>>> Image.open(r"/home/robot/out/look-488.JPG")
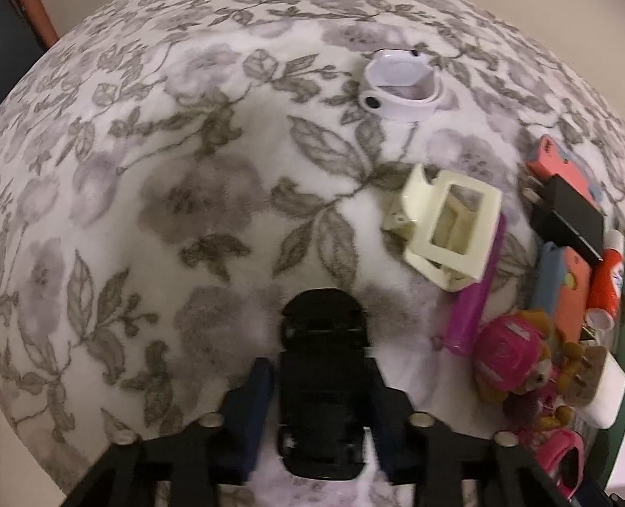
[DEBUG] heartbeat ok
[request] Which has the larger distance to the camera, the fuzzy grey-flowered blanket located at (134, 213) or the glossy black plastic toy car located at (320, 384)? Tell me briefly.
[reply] The farther one is the fuzzy grey-flowered blanket.
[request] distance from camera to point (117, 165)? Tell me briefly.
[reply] I'd say 6.1 inches.
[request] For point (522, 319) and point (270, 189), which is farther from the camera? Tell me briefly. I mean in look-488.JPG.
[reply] Point (270, 189) is further away.
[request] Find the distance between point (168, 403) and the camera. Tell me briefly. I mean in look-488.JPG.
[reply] Approximately 4.5 inches.
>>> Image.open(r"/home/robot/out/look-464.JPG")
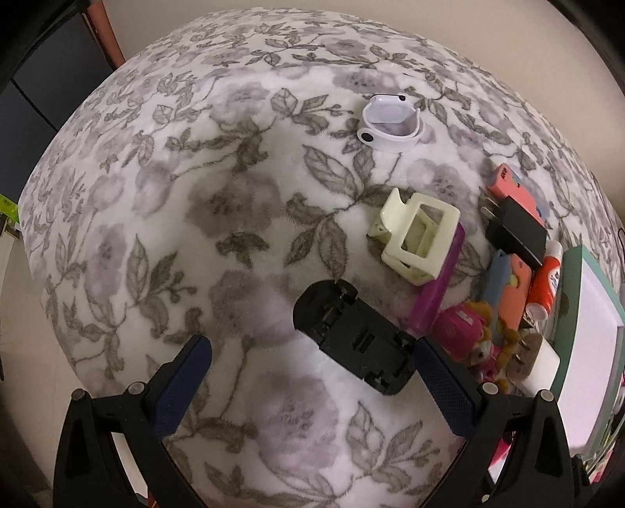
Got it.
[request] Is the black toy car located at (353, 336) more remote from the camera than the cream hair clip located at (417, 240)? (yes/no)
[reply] no
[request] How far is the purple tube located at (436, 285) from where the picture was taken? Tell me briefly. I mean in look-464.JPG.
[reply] The depth is 5.4 inches.
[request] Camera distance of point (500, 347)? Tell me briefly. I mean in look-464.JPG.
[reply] I'd say 4.5 inches.
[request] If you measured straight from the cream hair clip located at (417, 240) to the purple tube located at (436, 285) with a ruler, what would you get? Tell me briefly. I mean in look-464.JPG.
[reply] ~1.4 inches
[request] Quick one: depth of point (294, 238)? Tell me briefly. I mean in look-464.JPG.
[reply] Maybe 6.1 inches.
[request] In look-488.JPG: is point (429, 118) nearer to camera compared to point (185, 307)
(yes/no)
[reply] no
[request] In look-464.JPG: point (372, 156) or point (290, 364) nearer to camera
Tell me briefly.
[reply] That's point (290, 364).
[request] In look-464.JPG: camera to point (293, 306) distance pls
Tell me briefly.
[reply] The depth is 5.7 inches.
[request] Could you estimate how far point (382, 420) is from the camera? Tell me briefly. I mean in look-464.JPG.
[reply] The depth is 5.0 inches.
